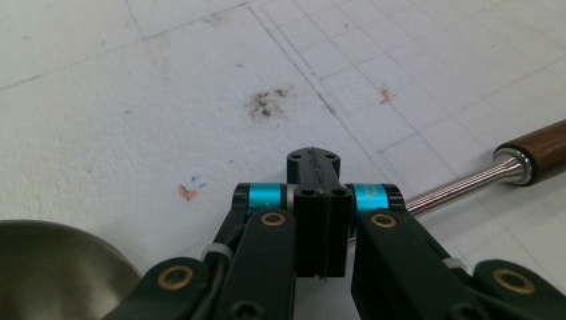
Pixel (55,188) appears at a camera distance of 0.119 m.
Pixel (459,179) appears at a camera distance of 0.113 m.
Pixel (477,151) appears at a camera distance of 0.120 m.
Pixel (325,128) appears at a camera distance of 0.128 m.
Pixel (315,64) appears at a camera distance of 0.148 m.
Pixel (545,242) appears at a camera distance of 0.101 m.
